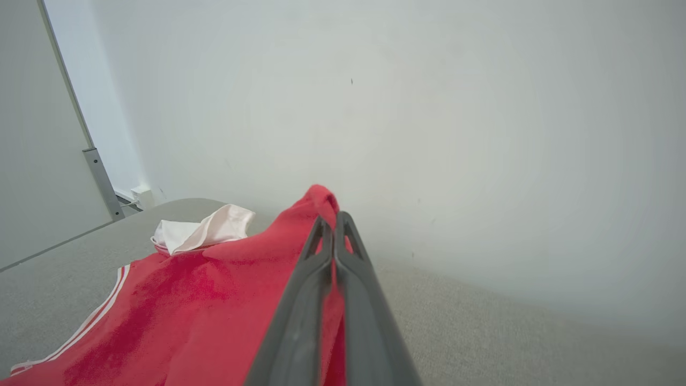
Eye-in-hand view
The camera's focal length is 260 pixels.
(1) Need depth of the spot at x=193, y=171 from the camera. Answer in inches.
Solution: 33.9
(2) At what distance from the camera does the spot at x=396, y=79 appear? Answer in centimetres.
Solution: 44.8
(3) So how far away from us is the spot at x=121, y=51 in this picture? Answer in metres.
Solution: 0.815
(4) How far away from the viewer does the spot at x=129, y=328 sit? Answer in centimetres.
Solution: 29.0
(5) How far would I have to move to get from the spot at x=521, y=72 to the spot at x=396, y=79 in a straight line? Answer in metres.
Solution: 0.185
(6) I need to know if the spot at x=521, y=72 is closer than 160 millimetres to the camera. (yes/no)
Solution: no
